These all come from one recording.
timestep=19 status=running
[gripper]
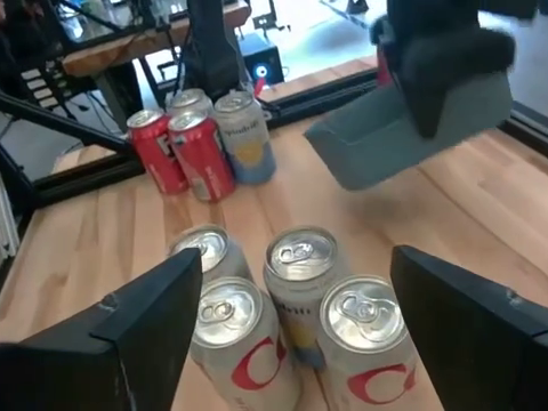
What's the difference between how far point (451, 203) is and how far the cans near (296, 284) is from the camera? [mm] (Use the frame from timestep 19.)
184
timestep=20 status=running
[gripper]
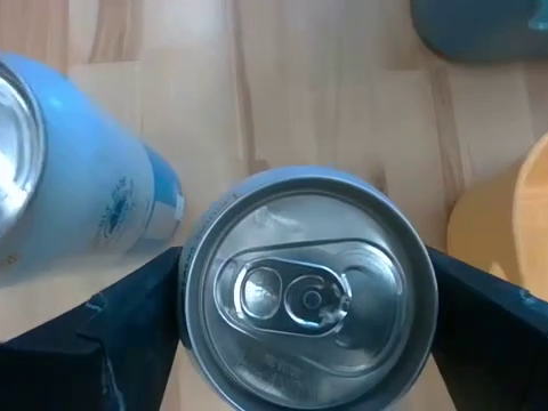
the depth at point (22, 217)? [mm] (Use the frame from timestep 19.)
613
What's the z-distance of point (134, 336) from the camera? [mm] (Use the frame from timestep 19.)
63
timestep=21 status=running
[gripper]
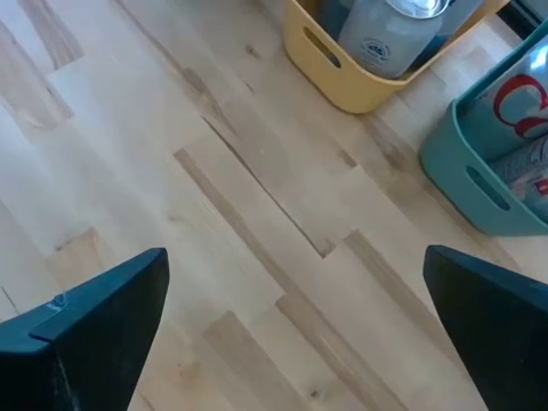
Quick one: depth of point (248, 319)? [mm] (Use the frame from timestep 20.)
81
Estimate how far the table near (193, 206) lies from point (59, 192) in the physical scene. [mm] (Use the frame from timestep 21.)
109
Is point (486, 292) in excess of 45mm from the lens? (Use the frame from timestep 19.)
Yes
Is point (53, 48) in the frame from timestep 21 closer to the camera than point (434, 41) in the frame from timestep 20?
No
